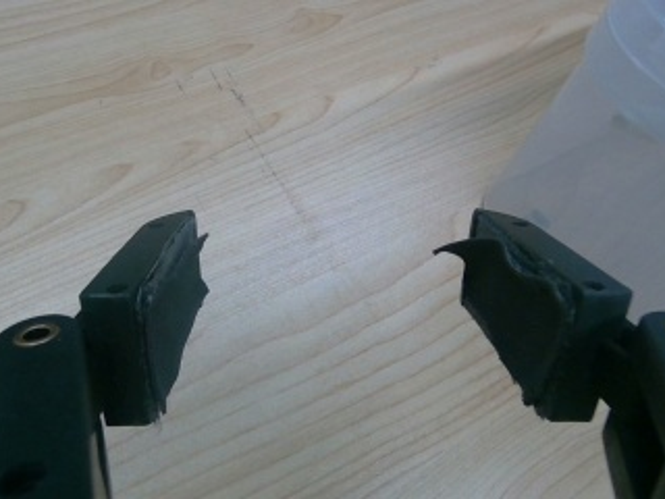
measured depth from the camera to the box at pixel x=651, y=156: 5.9 inches
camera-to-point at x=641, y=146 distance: 5.9 inches
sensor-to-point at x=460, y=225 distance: 9.1 inches
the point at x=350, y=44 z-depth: 11.2 inches
